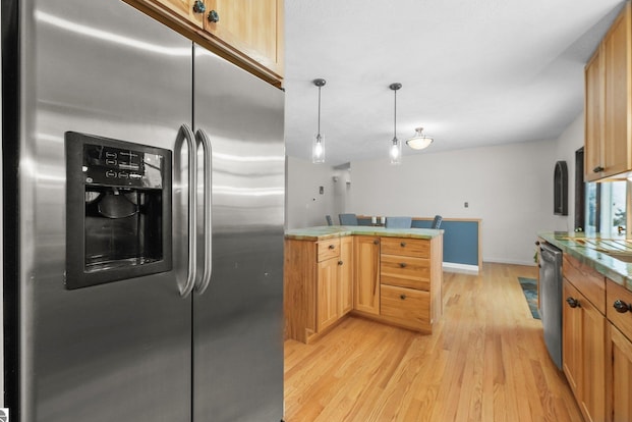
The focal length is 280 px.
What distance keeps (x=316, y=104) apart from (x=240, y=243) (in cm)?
290

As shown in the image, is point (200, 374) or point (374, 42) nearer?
point (200, 374)

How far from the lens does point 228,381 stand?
1.00m

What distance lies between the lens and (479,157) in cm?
600

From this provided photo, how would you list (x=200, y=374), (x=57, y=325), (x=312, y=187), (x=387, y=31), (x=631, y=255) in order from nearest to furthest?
(x=57, y=325), (x=200, y=374), (x=631, y=255), (x=387, y=31), (x=312, y=187)

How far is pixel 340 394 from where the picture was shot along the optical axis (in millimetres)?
1691

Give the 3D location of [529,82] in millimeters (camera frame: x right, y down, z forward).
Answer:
(2102, -1268, 2813)

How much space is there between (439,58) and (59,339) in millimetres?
2829

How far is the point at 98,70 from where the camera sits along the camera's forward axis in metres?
0.67

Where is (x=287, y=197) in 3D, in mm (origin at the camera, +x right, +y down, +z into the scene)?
(-706, -343, 7031)

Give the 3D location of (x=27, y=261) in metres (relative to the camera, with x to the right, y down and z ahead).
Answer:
(-0.58, 0.10, 0.57)

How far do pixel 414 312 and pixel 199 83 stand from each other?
2.39 meters

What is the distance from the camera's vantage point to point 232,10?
1.01 m

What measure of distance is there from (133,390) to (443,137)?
539cm

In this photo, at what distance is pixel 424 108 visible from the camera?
357cm

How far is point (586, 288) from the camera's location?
1.32 meters

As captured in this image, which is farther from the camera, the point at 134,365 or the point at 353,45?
the point at 353,45

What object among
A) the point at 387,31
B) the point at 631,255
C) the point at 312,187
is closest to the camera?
the point at 631,255

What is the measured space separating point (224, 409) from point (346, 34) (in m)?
2.29

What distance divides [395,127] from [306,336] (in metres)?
3.18

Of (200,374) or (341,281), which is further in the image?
(341,281)

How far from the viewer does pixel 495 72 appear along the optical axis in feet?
8.59

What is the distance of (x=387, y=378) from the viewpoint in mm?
1855
